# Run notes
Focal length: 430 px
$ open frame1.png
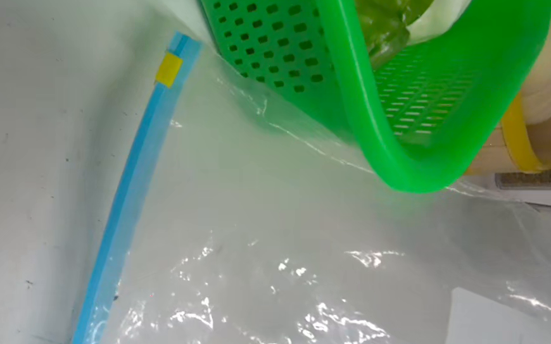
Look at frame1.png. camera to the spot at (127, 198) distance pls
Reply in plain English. That's 190mm.
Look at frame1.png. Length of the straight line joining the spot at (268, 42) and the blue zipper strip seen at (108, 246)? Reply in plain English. Looks like 117mm.
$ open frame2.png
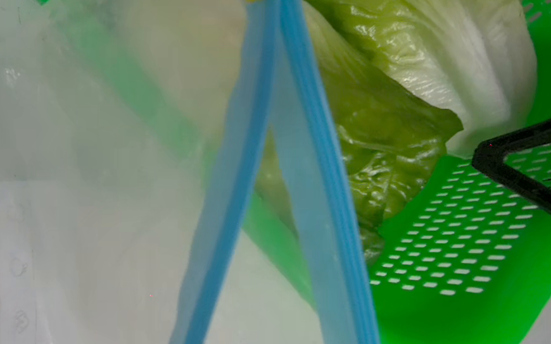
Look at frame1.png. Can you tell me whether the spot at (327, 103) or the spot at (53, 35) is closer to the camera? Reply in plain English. Looks like the spot at (53, 35).
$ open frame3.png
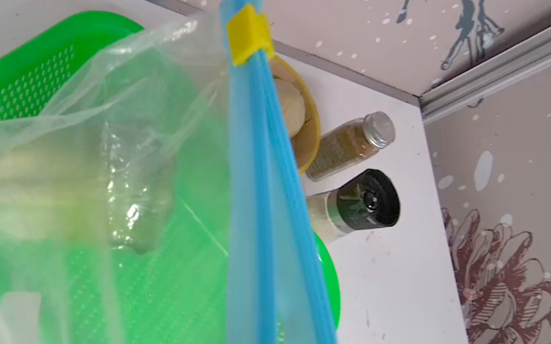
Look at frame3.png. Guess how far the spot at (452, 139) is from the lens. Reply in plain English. About 940mm.
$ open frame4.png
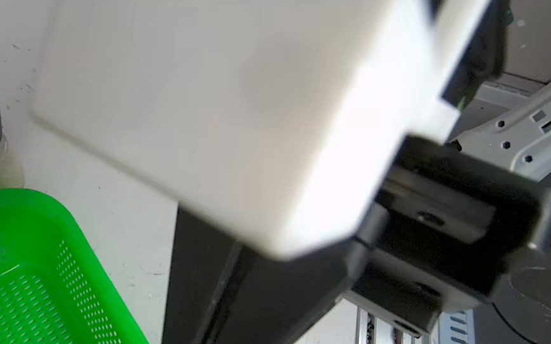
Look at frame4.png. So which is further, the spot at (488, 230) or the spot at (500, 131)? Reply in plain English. That's the spot at (500, 131).
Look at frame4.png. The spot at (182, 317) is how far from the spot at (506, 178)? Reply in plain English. approx 78mm
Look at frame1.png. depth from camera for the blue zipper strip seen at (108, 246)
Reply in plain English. Looks like 183mm.
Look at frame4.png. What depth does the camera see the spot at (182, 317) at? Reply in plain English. Around 104mm.
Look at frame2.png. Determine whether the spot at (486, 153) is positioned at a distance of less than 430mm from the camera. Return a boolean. true
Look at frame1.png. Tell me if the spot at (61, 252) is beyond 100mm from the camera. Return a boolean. true
